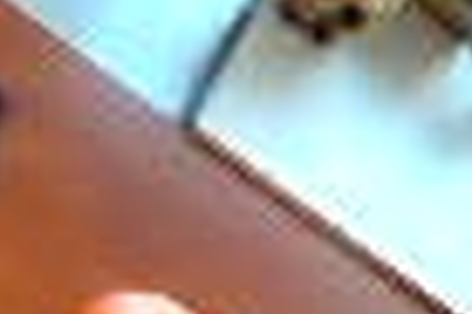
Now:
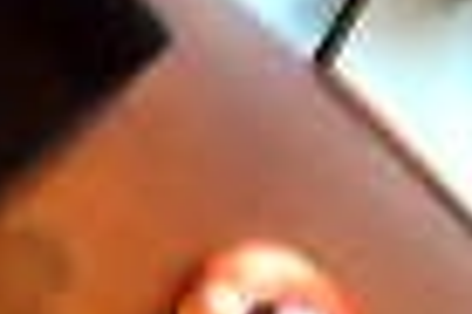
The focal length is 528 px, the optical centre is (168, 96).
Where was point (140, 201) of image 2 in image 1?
[20, 259]
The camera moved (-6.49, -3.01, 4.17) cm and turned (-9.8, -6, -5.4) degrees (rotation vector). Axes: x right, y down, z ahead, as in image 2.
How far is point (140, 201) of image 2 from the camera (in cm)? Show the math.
Same point in image 1: (20, 259)
Lens distortion: too large to triangulate
Estimated depth ≈ 40.5 cm
